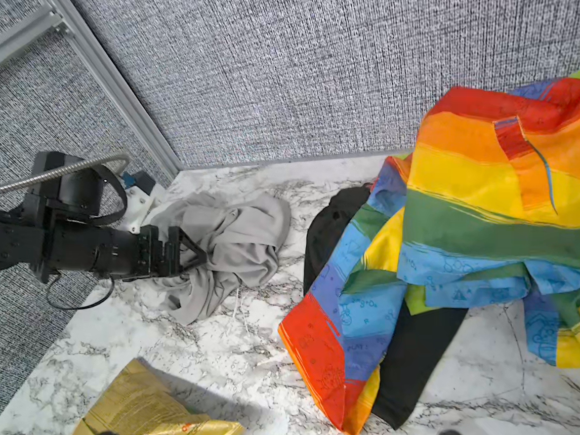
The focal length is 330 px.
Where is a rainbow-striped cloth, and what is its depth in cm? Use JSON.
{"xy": [535, 205], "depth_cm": 31.9}
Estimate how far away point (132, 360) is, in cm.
53.7
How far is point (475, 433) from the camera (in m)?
0.314
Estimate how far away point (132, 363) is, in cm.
52.8
